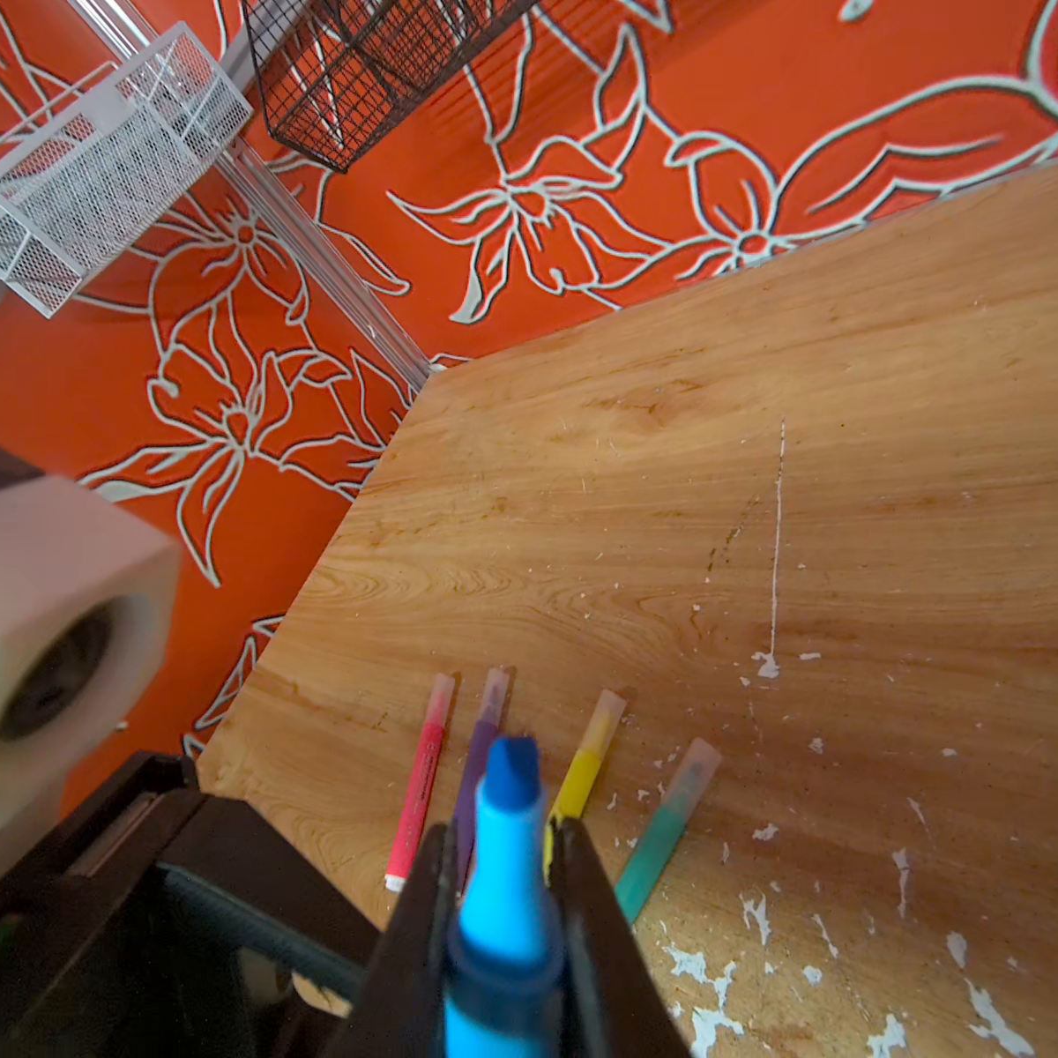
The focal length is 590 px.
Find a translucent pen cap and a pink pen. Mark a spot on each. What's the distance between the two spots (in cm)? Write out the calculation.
Translucent pen cap: pixel (693, 777), depth ≈ 29.8 cm
Pink pen: pixel (434, 729), depth ≈ 42.9 cm
Difference in the image plane ≈ 14.8 cm
Depth difference = 42.9 - 29.8 = 13.1 cm
Straight-line distance = √(difference in the image plane² + depth difference²) = √(14.8² + 13.1²) = 19.8 cm
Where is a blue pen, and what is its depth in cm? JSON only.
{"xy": [504, 938], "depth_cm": 6.9}
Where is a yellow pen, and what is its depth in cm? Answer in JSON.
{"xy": [605, 721], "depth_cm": 34.8}
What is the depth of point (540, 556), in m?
0.481
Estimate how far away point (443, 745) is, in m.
0.424
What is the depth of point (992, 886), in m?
0.215
